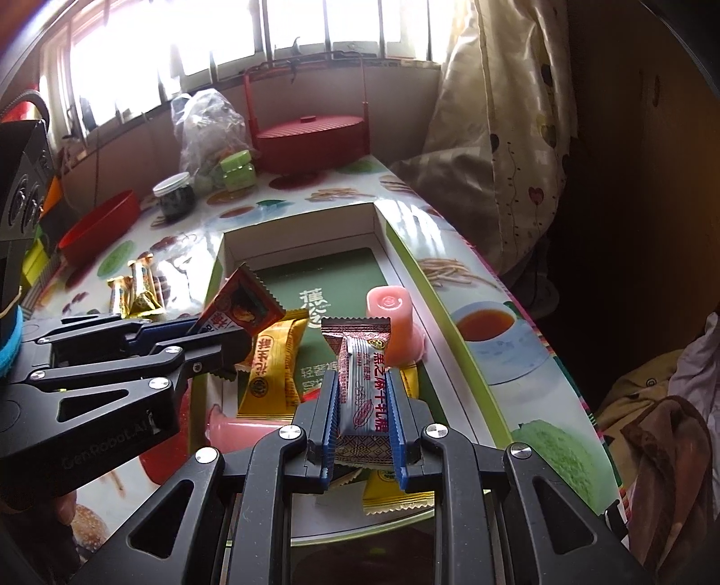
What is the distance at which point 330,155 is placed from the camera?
42.7 centimetres

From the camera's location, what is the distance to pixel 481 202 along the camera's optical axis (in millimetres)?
532

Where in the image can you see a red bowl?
[101,227]

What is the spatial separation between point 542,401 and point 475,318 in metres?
0.078

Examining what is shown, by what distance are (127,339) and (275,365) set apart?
8.5cm

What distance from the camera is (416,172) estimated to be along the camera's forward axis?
60.9cm

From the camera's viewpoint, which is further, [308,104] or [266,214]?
[308,104]

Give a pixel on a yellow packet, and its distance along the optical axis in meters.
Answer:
(270, 360), 0.153 meters

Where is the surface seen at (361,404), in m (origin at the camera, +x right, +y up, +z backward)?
(0.001, -0.039, -0.106)

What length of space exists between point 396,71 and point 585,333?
35.28 inches

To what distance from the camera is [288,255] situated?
25.4 centimetres

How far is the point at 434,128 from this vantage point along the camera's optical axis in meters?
0.596

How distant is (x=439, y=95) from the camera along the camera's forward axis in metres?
0.539

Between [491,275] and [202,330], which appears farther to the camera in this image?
[491,275]

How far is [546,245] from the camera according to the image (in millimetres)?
598

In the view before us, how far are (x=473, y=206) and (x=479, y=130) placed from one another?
22.7 cm

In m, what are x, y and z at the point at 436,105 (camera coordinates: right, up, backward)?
(0.202, 0.518, -0.558)

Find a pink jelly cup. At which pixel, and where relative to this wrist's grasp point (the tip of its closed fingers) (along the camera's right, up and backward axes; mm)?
(403, 332), offset (24, 22, -22)

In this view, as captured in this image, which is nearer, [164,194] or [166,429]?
[166,429]

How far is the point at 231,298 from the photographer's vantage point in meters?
0.139
